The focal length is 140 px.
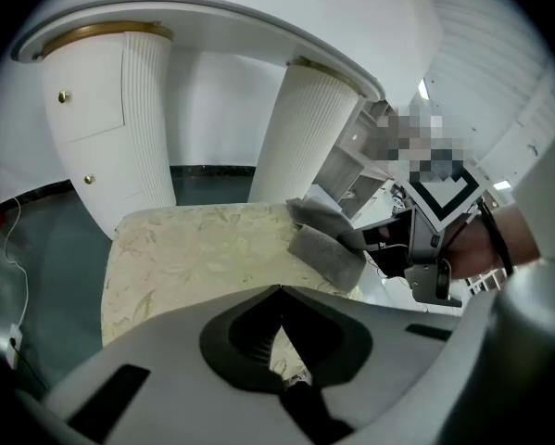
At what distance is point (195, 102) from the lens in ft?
1.694

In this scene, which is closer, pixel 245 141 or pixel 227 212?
pixel 227 212

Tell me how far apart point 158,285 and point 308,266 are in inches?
6.94

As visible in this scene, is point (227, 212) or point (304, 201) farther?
point (304, 201)

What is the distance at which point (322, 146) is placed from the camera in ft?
1.547

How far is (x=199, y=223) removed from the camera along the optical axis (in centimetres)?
17.4

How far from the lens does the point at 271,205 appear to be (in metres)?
0.245

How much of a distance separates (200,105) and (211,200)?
0.527 m

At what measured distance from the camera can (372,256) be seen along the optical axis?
0.167 metres

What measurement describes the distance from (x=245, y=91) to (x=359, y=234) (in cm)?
86.5

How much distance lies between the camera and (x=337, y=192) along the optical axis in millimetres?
1103

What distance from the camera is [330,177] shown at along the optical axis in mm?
1129

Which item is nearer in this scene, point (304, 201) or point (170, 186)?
point (304, 201)

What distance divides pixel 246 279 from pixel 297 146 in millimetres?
471

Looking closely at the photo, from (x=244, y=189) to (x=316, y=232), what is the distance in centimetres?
81.9

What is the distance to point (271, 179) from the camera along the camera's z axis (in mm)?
583

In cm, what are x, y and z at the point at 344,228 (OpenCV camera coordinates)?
(10.5, 1.0, 20.9)

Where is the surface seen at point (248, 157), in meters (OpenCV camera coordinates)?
(-0.203, -0.457, 0.918)

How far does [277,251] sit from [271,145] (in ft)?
1.537

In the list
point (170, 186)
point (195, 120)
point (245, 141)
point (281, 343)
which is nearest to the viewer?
point (281, 343)

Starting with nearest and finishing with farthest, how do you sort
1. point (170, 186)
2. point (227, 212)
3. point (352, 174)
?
point (227, 212)
point (170, 186)
point (352, 174)

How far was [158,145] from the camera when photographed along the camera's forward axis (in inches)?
13.92

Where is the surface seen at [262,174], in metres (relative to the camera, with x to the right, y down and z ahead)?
(-0.066, -0.211, 0.600)
